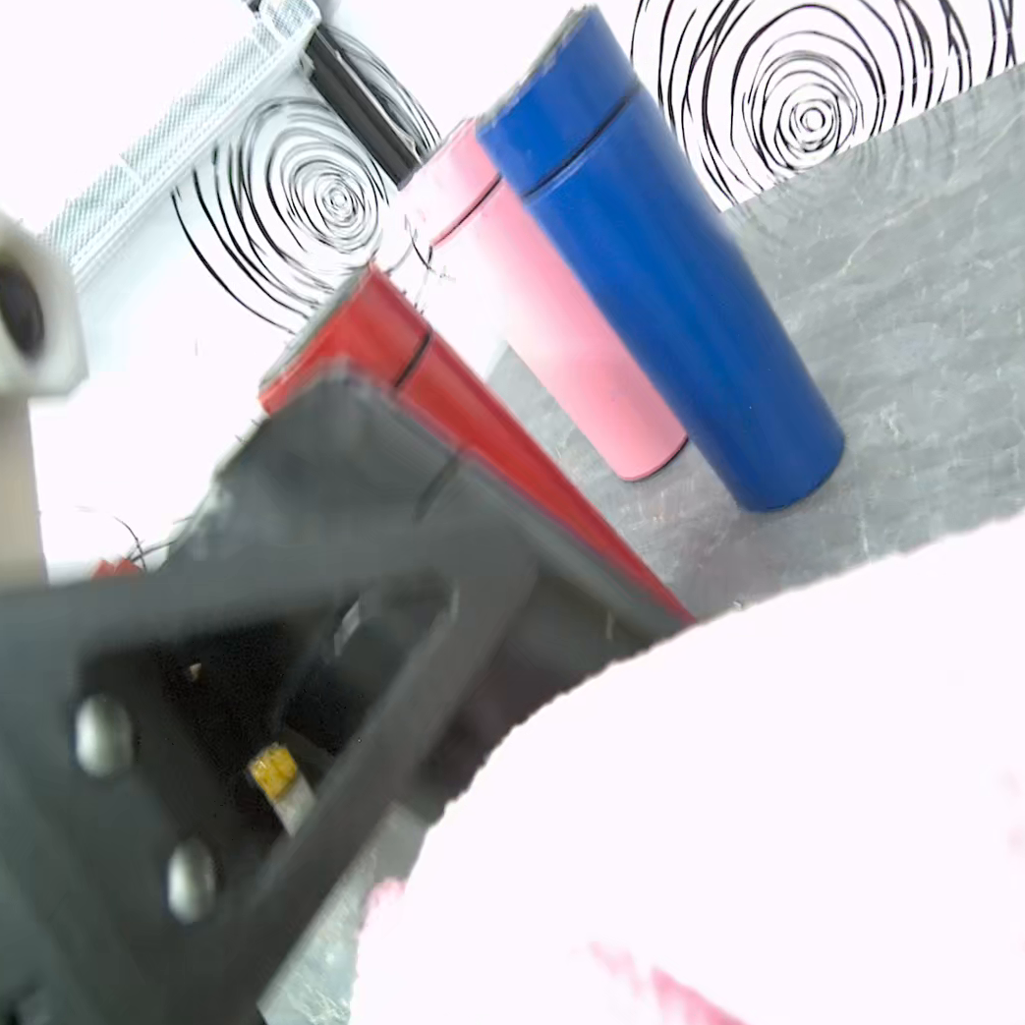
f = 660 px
The photo places the dark cylinder located at (580, 143) at a depth of twenty-five centimetres.
The physical length of the dark cylinder located at (580, 143) comes to roughly twenty-one centimetres.
